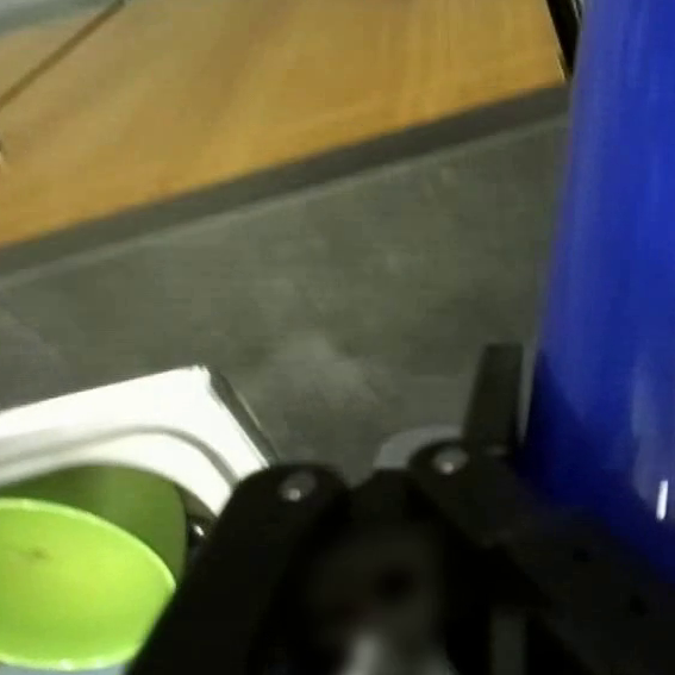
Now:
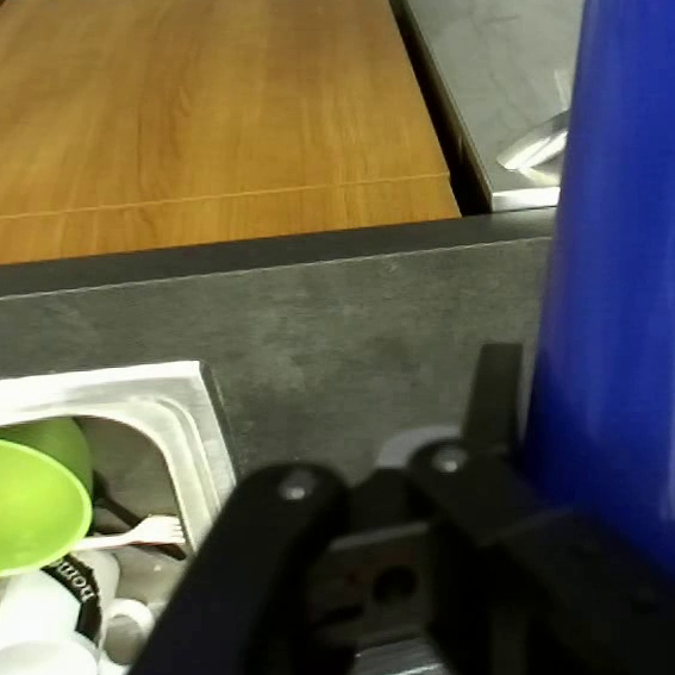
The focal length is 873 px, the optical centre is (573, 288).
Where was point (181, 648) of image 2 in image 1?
on the gripper
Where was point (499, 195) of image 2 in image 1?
hidden
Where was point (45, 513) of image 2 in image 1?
[133, 580]
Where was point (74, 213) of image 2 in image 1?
[81, 193]
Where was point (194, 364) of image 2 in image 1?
[199, 373]
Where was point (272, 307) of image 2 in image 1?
[281, 273]
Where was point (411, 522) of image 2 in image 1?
on the gripper
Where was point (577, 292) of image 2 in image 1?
moved
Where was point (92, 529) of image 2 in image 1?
hidden
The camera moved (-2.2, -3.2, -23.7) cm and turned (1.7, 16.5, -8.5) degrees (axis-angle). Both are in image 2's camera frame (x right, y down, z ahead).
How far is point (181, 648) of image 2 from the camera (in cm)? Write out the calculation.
Match in image 1: it moves with the camera, so can't triangulate
Depth ≈ 8.4 cm
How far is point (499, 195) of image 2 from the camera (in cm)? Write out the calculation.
Match in image 1: hidden, so can't triangulate
Depth ≈ 58.8 cm
